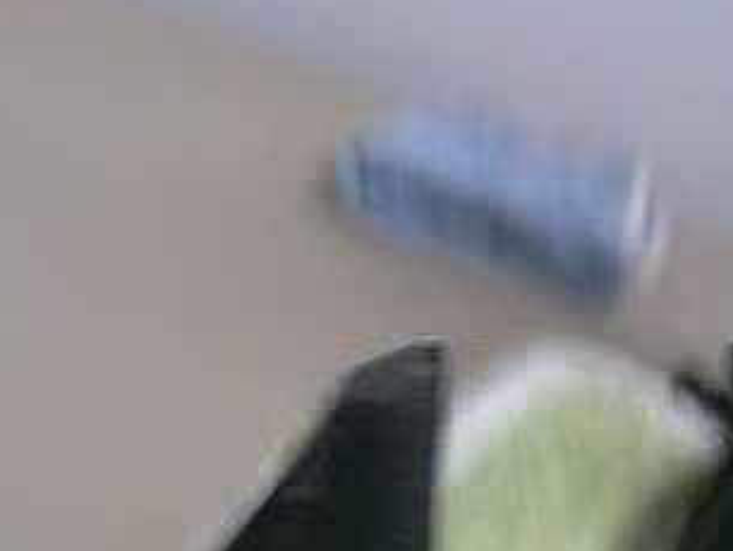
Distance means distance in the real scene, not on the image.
Input: How far apart, point to point, are point (418, 382) and point (544, 307)?
Output: 323 mm
Input: How far apart, point to point, are point (509, 176) and point (530, 173)?
Output: 16 mm
Input: How far apart, point to point, are point (418, 185) and point (338, 183)?
Output: 40 mm
Input: If I'm looking through this camera, how far away is point (509, 176)?
Output: 453 mm
